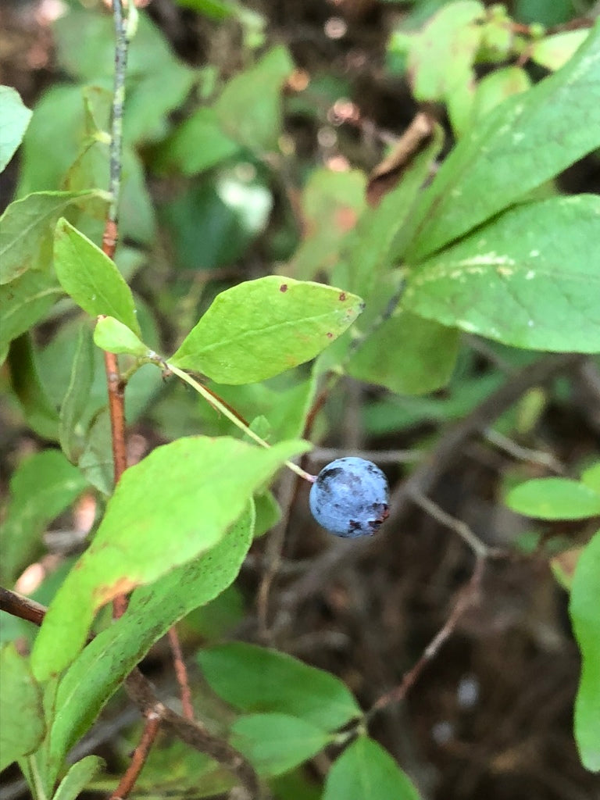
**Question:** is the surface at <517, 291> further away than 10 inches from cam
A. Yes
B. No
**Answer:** B

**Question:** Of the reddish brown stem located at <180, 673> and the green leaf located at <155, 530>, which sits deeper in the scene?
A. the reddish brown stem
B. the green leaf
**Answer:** A

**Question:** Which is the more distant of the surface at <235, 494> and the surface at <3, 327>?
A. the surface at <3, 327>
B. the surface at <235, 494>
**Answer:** A

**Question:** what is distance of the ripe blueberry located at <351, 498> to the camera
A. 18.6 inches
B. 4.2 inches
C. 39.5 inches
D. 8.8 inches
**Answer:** B

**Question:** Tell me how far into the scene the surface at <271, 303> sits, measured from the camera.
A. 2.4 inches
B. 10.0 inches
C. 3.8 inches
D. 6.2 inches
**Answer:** C

